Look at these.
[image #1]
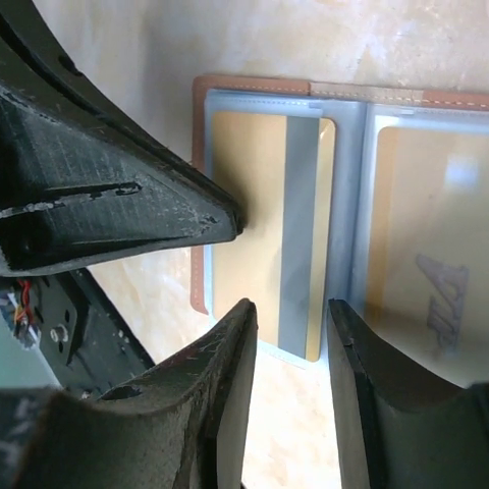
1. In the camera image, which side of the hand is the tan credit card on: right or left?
right
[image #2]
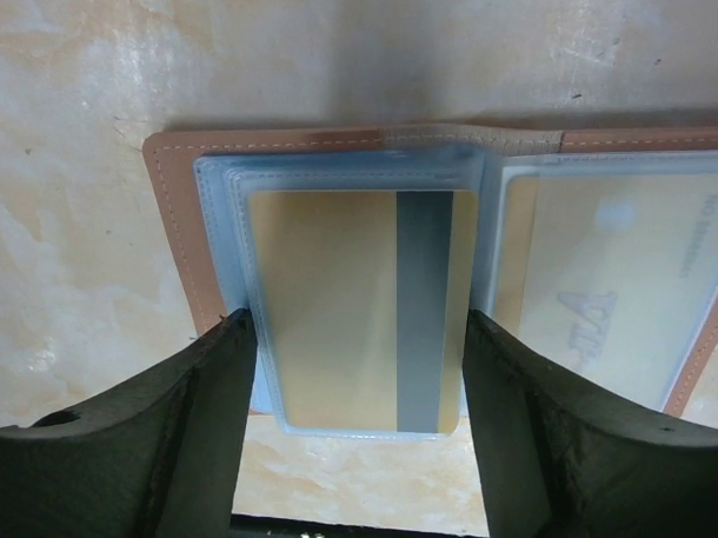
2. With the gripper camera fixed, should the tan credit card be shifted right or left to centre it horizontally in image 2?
left
